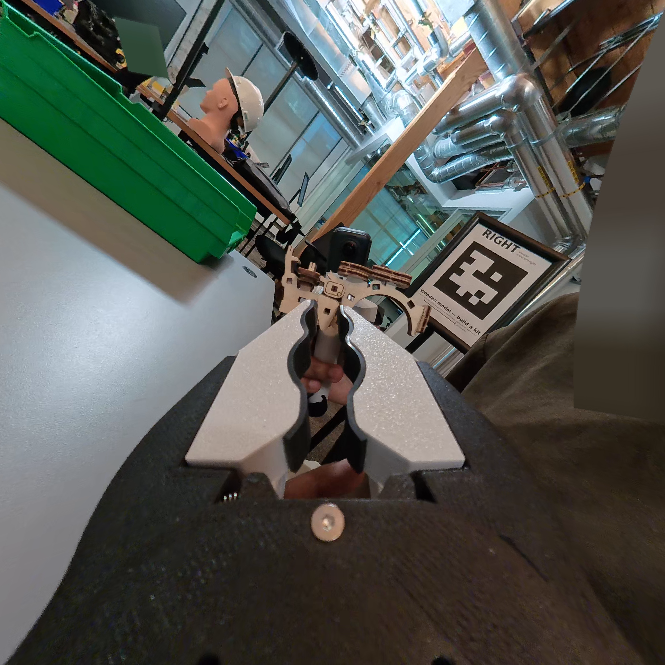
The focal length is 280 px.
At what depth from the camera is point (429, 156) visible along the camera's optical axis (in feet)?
12.016

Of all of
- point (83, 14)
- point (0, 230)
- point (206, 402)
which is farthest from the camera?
point (83, 14)

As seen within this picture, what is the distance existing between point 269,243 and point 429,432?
2420 millimetres

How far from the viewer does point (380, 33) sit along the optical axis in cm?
343.4

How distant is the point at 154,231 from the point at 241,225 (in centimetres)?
20.7

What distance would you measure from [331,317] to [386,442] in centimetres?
10.0

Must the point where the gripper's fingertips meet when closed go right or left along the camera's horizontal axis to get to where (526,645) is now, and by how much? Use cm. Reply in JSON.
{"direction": "right", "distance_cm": 2.6}

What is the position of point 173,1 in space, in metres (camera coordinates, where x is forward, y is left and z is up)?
(3.760, 2.140, 4.456)

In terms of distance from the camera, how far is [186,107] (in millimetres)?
4587

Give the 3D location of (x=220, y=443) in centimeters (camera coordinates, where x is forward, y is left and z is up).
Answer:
(6.8, 2.7, -2.7)

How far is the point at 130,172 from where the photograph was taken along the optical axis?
34.8cm

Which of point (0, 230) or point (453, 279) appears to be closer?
point (0, 230)

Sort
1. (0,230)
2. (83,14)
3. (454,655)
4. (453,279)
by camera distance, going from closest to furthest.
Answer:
(454,655) → (0,230) → (453,279) → (83,14)

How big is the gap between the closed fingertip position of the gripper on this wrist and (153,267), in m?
0.262

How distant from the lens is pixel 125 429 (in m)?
0.158

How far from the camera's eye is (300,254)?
253.9 centimetres

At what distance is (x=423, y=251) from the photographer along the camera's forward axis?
398.6 cm

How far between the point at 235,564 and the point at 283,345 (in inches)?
2.55

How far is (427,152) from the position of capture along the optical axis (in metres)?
3.643

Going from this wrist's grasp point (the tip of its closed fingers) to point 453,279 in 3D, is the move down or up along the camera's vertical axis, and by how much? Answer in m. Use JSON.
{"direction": "up", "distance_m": 0.123}

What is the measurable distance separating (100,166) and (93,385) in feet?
1.080

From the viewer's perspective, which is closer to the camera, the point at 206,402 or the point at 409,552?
the point at 409,552

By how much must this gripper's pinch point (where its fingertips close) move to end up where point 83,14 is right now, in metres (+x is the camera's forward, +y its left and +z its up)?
(2.336, 2.223, 2.827)

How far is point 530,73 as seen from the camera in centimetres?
211.4

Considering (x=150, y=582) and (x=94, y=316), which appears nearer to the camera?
(x=150, y=582)

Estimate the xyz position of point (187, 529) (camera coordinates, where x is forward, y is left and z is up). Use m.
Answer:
(0.049, 0.025, -0.035)
